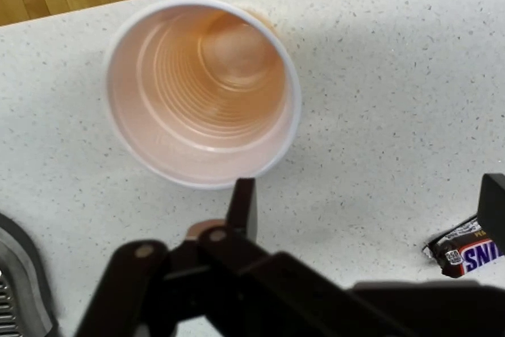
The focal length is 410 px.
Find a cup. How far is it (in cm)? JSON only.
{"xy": [204, 92], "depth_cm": 28.4}
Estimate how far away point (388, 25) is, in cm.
28.7
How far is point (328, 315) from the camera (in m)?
0.077
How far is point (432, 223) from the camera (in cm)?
35.0
